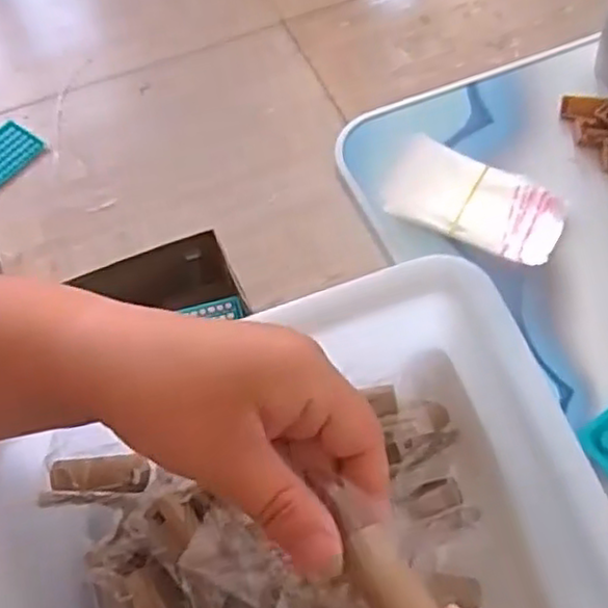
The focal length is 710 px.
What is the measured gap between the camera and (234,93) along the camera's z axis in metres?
1.239

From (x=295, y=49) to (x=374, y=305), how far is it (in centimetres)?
106.4

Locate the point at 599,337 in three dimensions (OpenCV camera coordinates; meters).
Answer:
(0.175, 0.020, 0.419)

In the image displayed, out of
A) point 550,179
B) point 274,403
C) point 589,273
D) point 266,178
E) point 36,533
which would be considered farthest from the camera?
point 266,178

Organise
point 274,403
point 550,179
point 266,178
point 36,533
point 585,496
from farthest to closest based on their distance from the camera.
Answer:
1. point 266,178
2. point 550,179
3. point 36,533
4. point 585,496
5. point 274,403

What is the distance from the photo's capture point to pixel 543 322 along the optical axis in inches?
16.68

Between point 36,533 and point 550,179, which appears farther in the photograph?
point 550,179

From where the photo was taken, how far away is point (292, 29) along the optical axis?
135.1 centimetres

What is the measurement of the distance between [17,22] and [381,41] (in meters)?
0.706

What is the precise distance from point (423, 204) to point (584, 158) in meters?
0.126

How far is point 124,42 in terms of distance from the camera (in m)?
1.325

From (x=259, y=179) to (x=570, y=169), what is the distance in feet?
2.431

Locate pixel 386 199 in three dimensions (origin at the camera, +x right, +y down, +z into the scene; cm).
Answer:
(5.5, -7.0, 46.9)

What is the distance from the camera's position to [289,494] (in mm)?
248

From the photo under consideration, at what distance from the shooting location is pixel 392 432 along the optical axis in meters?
0.384

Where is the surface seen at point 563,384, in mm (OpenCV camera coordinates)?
(150, 46, 410)

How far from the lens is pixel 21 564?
0.377 m

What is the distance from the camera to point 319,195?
115.3 cm

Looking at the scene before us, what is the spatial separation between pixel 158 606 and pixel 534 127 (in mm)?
399

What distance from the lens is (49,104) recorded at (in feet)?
4.148

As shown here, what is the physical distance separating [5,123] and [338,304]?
1043 millimetres

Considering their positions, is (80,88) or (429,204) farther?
(80,88)

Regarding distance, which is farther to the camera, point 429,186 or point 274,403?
point 429,186
